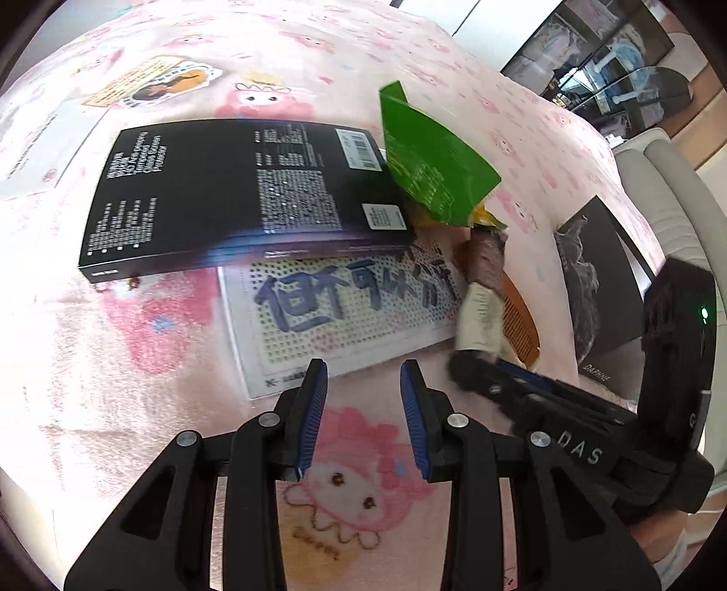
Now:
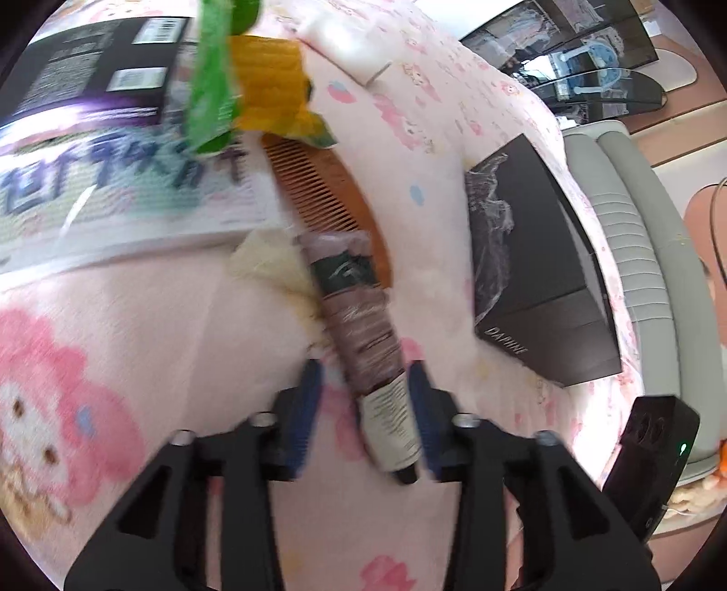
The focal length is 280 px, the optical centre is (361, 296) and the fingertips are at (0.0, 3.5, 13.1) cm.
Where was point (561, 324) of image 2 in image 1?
[634, 356]
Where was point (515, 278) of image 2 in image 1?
[603, 327]
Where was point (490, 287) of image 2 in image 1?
[585, 335]
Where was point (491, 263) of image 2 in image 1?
[585, 316]
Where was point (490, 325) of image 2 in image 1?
[587, 363]
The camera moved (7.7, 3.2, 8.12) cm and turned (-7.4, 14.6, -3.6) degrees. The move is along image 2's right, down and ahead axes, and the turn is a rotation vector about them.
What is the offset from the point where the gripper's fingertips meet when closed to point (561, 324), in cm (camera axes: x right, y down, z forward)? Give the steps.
Same point in image 1: (634, 356)
Lens distortion: too large to triangulate
Estimated depth ≈ 20.0 cm
Right of the camera ≈ 17.7 cm
Down from the camera ≈ 2.5 cm
Offset = (right, down, depth) − fingertips = (17.7, 2.5, 20.0) − (0.0, 3.5, 13.1) = (17.7, -1.0, 6.9) cm
Between the fingers? no
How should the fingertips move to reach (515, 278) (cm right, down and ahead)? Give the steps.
Same point in image 1: (603, 327)
Lens distortion: too large to triangulate
Estimated depth ≈ 21.0 cm
Right of the camera ≈ 13.1 cm
Down from the camera ≈ -1.5 cm
Offset = (right, down, depth) − fingertips = (13.1, -1.5, 21.0) − (0.0, 3.5, 13.1) = (13.1, -5.0, 7.9) cm
Between the fingers? no
